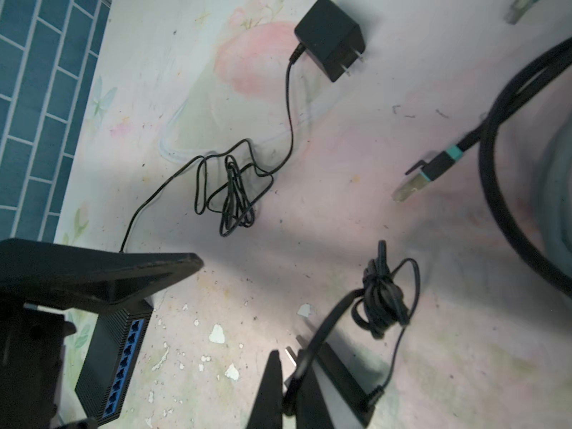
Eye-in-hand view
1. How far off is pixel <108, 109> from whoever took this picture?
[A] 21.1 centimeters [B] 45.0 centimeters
[B] 45.0 centimeters
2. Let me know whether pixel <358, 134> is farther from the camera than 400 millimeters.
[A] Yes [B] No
[B] No
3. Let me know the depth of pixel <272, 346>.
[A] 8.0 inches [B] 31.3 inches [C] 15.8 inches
[A] 8.0 inches
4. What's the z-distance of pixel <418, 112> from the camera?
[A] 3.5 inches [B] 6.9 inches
[B] 6.9 inches
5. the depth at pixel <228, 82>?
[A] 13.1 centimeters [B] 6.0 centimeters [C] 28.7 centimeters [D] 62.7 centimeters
[C] 28.7 centimeters
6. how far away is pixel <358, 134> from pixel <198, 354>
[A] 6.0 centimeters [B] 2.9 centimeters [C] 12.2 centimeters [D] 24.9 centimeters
[D] 24.9 centimeters
